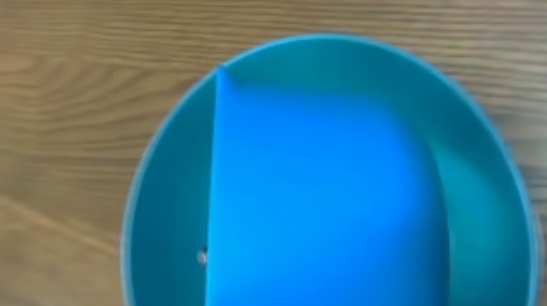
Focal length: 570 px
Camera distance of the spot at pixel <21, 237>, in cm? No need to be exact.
about 44 cm
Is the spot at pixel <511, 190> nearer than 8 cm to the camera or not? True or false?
false
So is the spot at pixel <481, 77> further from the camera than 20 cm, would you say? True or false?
true
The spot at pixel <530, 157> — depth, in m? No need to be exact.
about 0.27 m
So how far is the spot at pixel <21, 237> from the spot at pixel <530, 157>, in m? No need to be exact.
about 0.37 m
